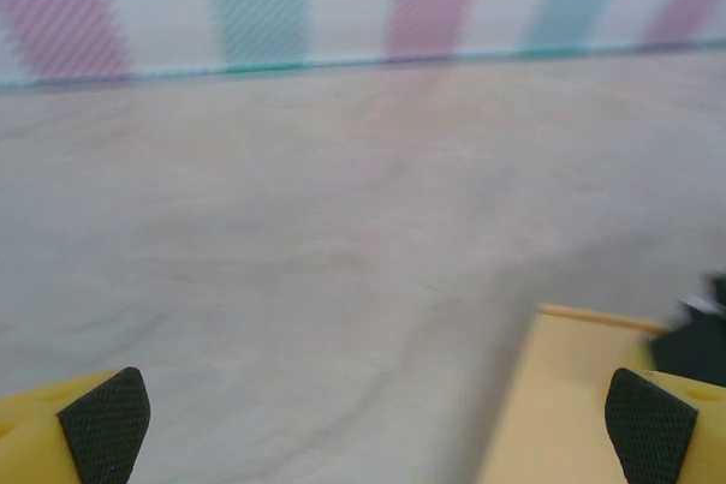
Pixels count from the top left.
(1) Give the lateral move that would center the gripper on the box at <560, 410>. Report lengths in millimetres. Use signs: + is right.
Solution: 123
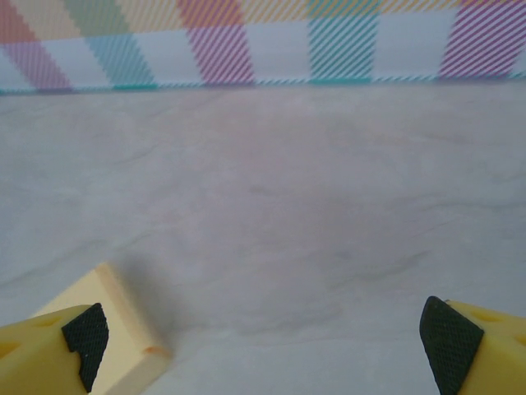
(2) Give the lateral move that would center the gripper on the paper box at <123, 329>. Report lengths in millimetres. Count right as positive.
Solution: -110
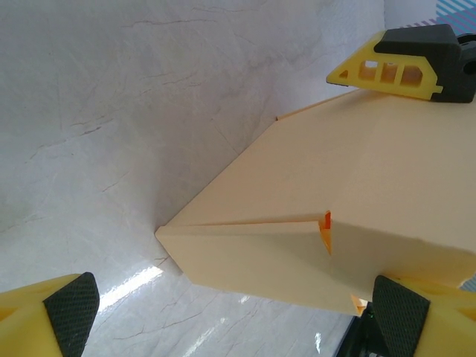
(3) Give the lateral move that would center the gripper on the box at <349, 193>. Report lengths in millimetres. Count right as positive.
Solution: 41
